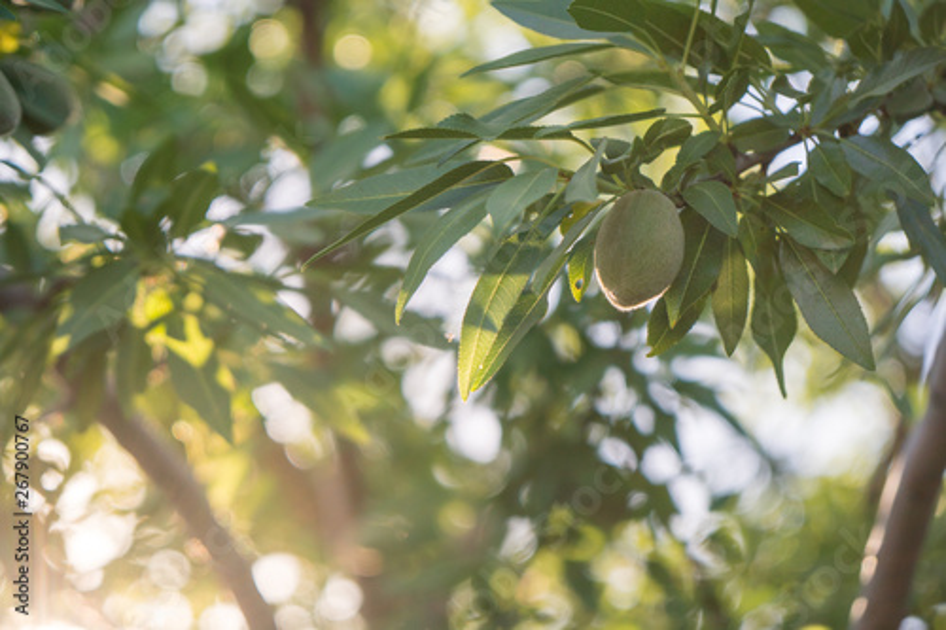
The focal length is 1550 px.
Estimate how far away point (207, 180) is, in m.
0.697
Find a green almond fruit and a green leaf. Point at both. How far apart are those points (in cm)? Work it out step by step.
Green almond fruit: at (638, 248), depth ≈ 51.3 cm
Green leaf: at (417, 201), depth ≈ 53.6 cm
Difference in the image plane ≈ 7.6 cm
Depth difference = 53.6 - 51.3 = 2.3 cm
Straight-line distance = √(difference in the image plane² + depth difference²) = √(7.6² + 2.3²) = 7.9 cm
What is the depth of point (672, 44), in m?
0.579
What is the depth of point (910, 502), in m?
0.737
